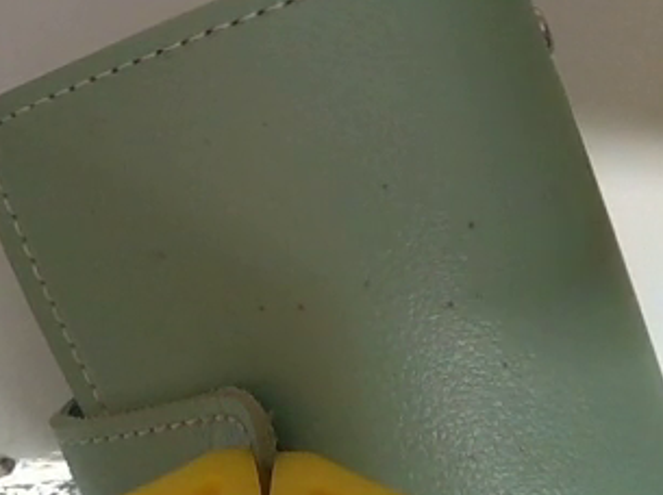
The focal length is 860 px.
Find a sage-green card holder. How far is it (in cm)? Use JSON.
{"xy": [298, 218], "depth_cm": 9.2}
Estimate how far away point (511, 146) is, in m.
0.096
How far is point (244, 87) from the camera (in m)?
0.092
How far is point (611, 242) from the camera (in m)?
0.105
